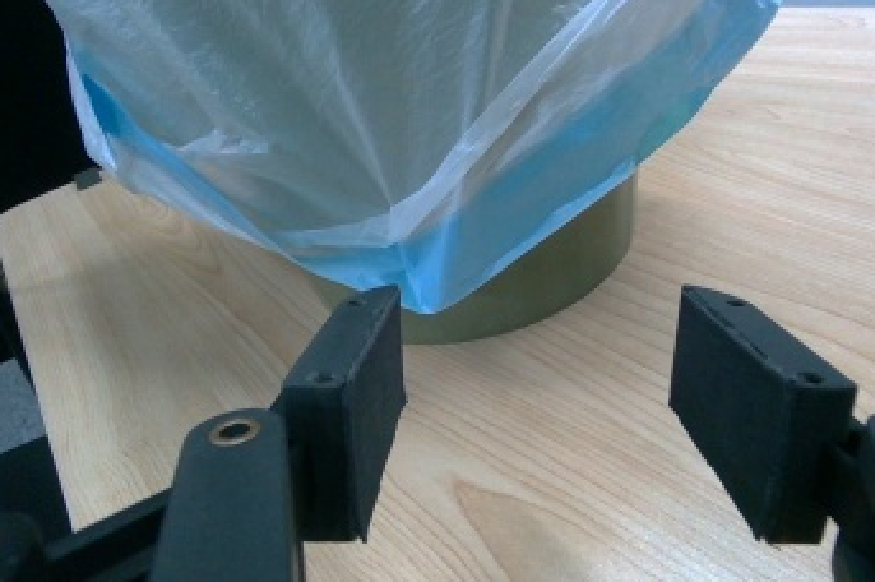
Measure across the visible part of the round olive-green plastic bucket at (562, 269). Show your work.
Real size ≈ 10.2 cm
Opposite edges: (427, 344), (631, 222)
Size in pixels = sqrt((631 - 427)^2 + (344 - 222)^2) = 238 px
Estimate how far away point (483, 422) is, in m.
0.190
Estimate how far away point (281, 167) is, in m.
0.180
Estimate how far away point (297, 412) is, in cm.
7.4
